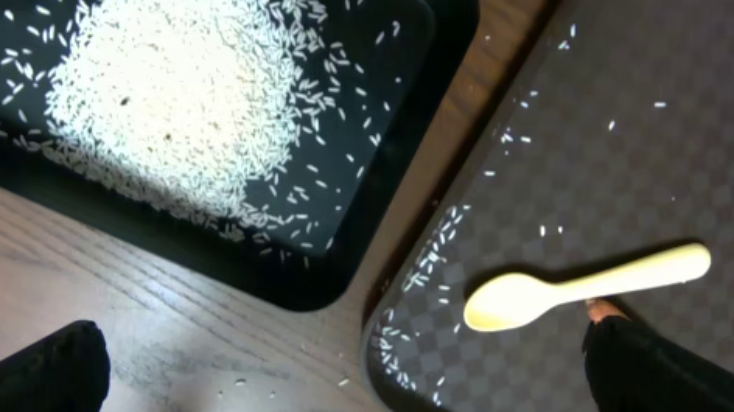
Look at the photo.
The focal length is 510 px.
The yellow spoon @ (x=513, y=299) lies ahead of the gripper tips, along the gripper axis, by 16.4 cm.
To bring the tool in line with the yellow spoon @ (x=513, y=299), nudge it right.
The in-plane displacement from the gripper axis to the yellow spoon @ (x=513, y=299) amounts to 10.2 cm to the right and 13.0 cm down.
